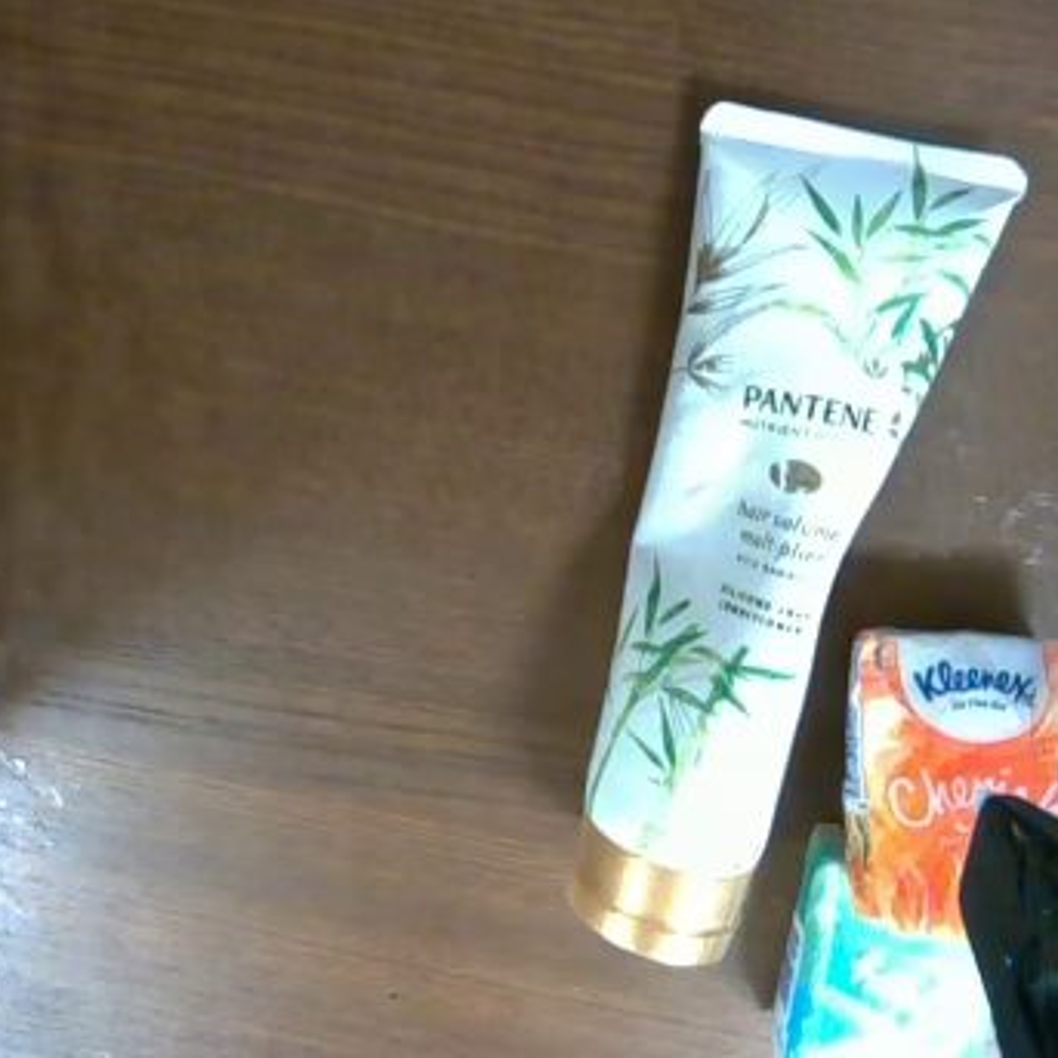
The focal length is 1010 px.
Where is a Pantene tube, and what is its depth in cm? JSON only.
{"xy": [849, 220], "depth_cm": 23.4}
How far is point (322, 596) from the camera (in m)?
0.298
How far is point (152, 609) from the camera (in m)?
0.307
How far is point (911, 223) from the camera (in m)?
0.232
